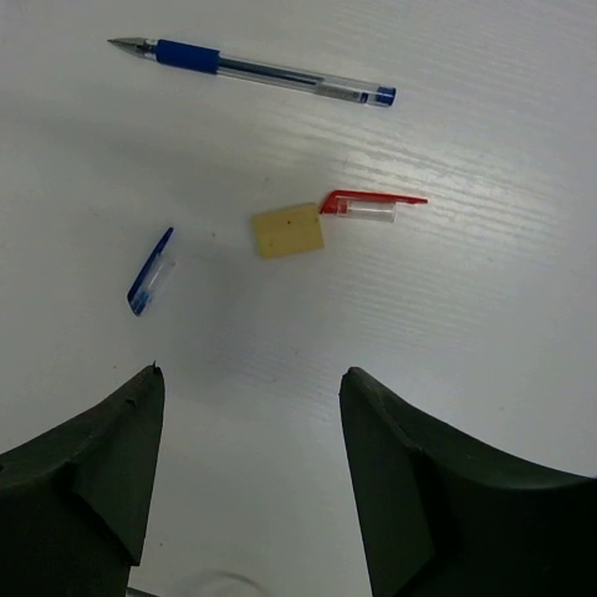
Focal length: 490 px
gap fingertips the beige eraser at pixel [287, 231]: 10.8 centimetres.
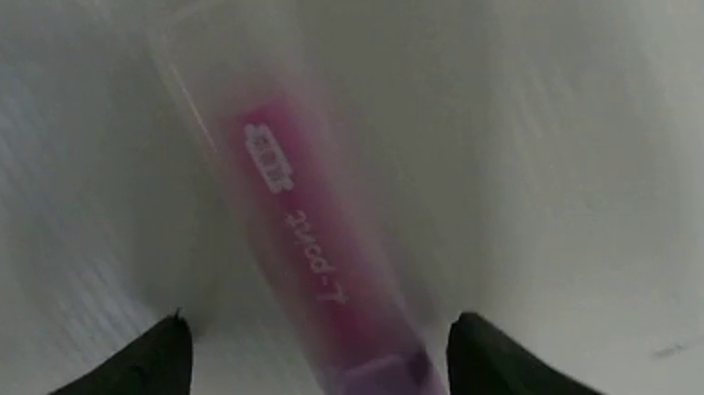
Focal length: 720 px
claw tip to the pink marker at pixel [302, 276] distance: 1.8 centimetres.
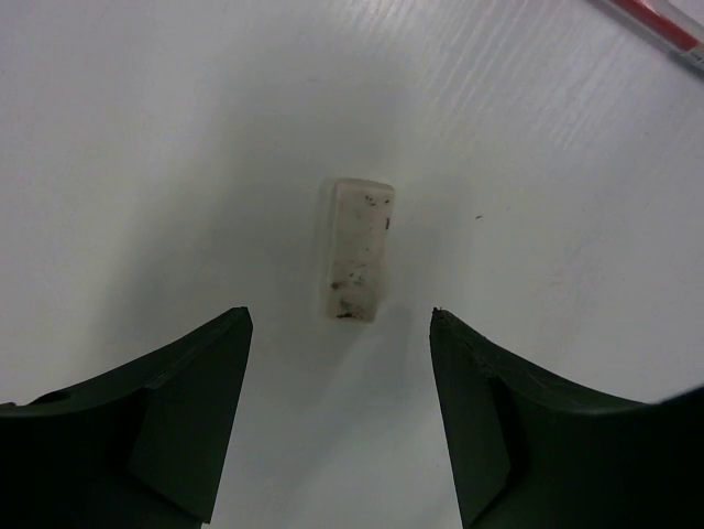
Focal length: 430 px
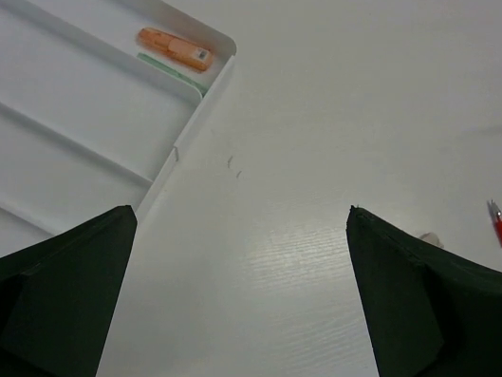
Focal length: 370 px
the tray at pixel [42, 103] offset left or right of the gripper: 20.8 centimetres to the left.
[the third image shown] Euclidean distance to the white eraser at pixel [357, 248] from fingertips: 2.7 centimetres.
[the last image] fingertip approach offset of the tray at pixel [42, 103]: 21.4 centimetres.
